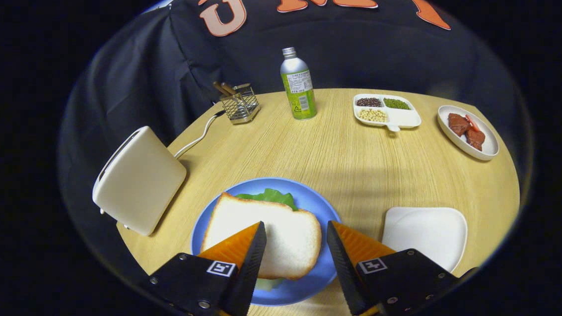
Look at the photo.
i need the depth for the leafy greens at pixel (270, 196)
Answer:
about 21.6 centimeters
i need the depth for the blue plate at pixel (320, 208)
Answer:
about 18.6 centimeters
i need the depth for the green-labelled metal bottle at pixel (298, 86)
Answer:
about 31.5 centimeters
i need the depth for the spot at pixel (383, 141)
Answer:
about 26.0 centimeters
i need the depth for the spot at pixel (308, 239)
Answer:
about 14.3 centimeters
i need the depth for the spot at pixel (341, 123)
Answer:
about 33.2 centimeters
